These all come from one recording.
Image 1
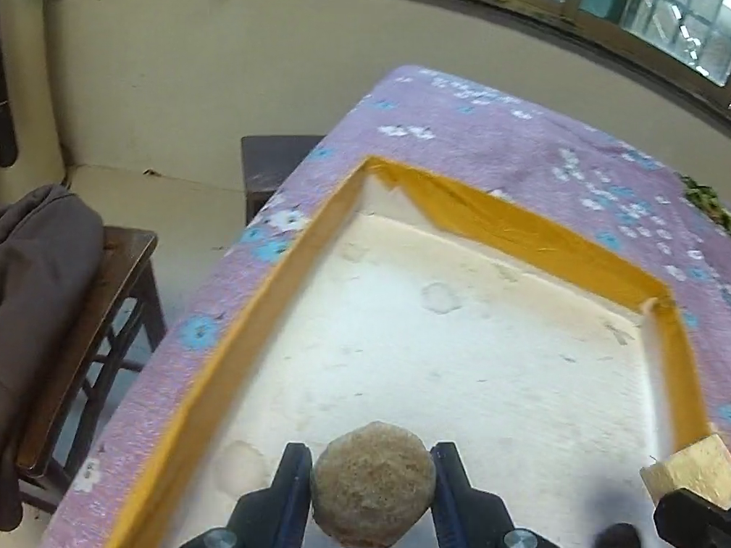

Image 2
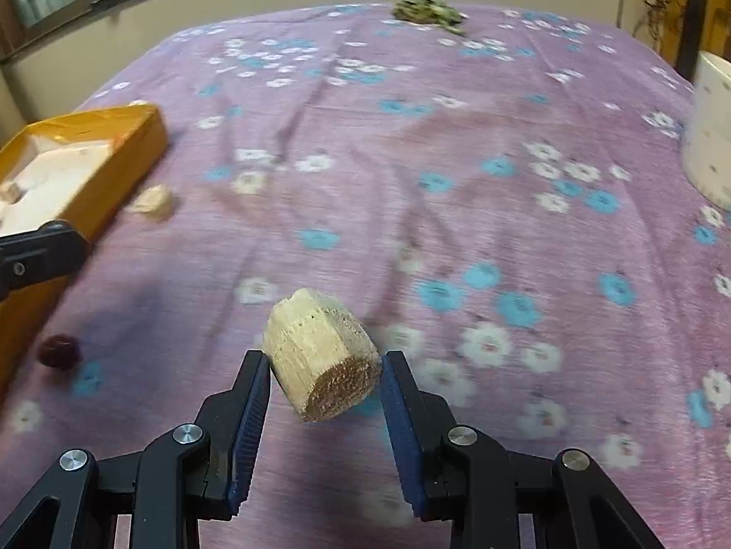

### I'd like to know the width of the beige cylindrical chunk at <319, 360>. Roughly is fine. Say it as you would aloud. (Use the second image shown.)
three centimetres

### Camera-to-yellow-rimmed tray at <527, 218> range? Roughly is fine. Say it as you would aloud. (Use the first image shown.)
twenty-six centimetres

